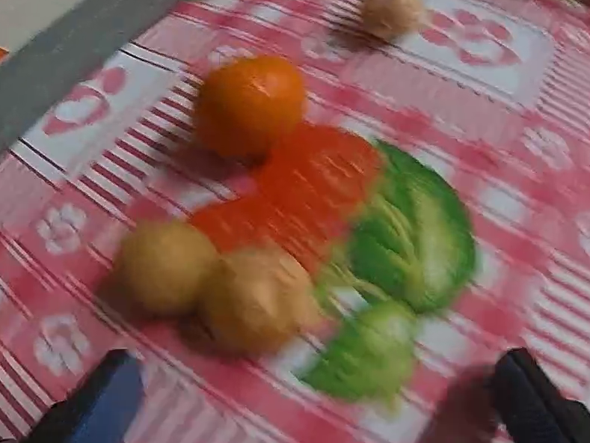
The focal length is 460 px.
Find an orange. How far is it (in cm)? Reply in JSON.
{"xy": [250, 101], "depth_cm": 12.7}
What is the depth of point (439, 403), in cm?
11.2
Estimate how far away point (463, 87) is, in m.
0.171
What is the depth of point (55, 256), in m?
0.133
